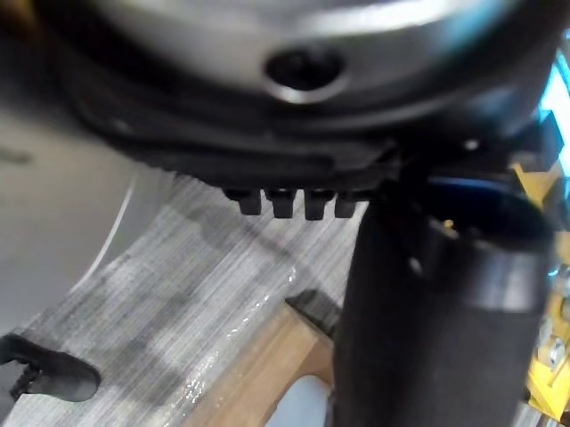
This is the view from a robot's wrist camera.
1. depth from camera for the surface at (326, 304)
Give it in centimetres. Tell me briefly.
79.9 centimeters.
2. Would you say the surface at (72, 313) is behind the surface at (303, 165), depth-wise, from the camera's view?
Yes
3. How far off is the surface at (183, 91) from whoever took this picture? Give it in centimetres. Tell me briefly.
It's 4.6 centimeters away.
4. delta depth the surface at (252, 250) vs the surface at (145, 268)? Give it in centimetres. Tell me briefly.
Close to 9.5 centimeters.
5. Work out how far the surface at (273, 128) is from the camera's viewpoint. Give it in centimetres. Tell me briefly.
Approximately 5.0 centimeters.
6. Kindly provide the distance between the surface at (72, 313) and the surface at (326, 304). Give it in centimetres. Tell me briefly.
Looks like 60.4 centimeters.
